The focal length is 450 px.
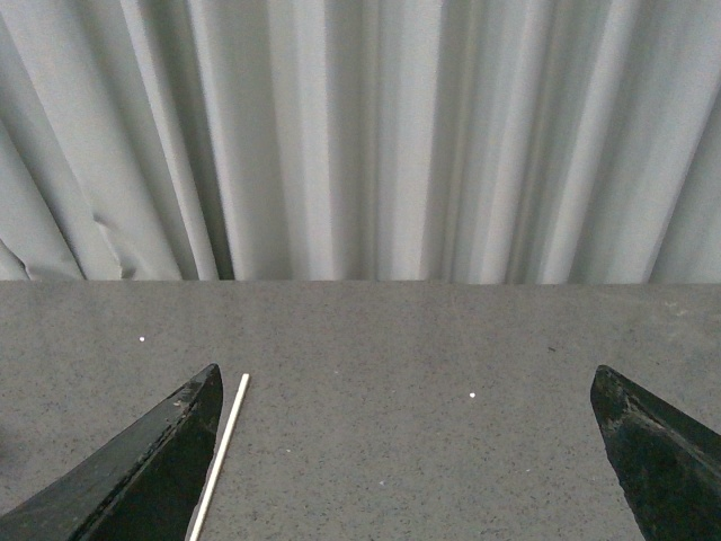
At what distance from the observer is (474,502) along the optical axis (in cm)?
37.7

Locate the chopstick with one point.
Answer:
[222,451]

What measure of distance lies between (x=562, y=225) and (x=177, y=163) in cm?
54.8

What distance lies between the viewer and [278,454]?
16.44 inches

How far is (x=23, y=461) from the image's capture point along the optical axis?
41.4cm

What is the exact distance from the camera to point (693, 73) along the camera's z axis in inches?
21.30

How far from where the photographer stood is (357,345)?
1.829ft

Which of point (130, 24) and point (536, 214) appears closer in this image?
point (130, 24)

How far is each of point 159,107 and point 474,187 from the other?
0.43 metres

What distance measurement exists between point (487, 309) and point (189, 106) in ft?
1.59

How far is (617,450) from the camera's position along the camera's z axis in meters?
0.09

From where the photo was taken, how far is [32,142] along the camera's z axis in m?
0.59

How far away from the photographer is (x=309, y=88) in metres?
0.56

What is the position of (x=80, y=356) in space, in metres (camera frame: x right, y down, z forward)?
(-0.341, 0.098, 0.541)

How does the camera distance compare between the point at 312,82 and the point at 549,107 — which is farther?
the point at 549,107

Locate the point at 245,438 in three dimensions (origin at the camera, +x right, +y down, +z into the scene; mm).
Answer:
(-113, 159, 434)

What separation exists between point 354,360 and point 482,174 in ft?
1.04

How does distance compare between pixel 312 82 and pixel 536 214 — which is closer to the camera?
pixel 312 82
